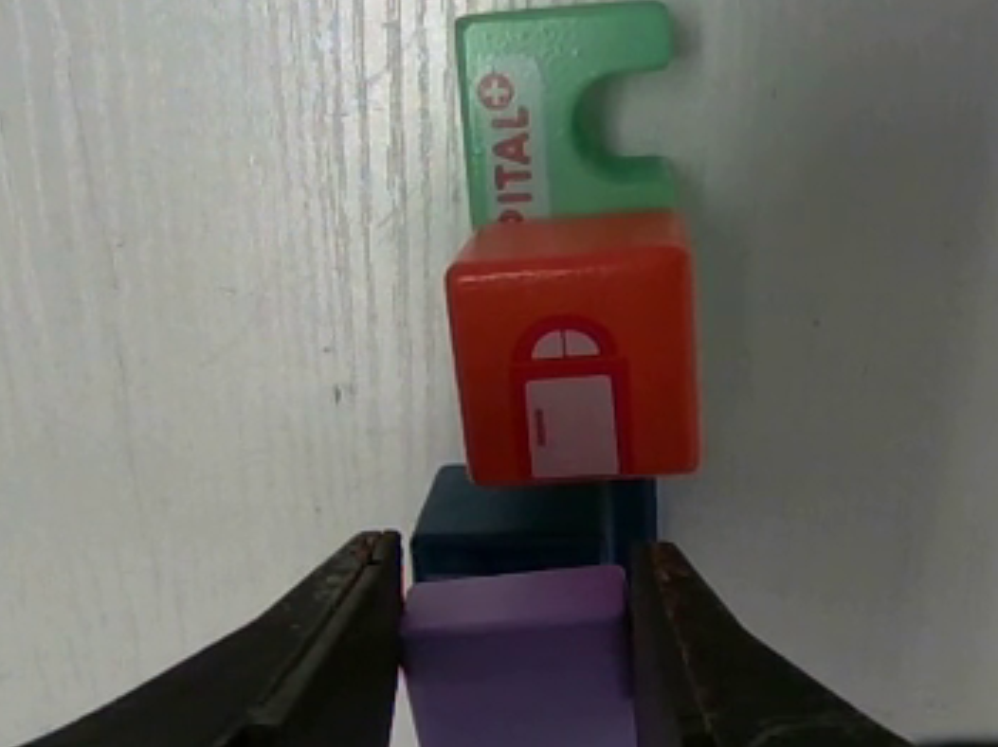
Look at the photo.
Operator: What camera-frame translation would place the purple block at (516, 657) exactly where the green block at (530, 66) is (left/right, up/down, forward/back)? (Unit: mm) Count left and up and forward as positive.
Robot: [-2, +80, +9]
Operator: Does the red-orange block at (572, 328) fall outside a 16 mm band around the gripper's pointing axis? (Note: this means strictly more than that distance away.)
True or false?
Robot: True.
